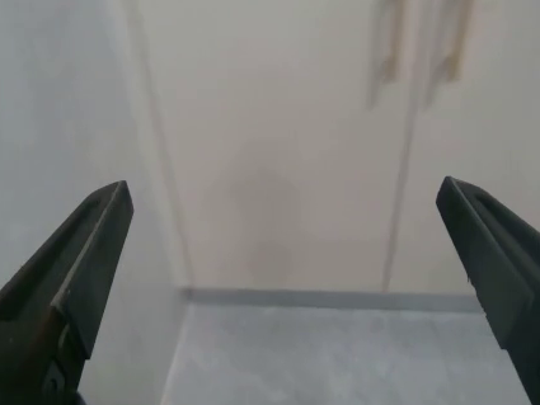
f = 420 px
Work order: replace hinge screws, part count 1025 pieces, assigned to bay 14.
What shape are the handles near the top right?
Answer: They are long, straight vertical bars.
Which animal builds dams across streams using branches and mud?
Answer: The beaver
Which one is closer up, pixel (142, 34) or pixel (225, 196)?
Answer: pixel (142, 34)
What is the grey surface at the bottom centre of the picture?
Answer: The floor
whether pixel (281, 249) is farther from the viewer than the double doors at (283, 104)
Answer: yes
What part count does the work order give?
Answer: The work order gives a part count of 1025 pieces.
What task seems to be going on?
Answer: Possibly approaching a cabinet to open it
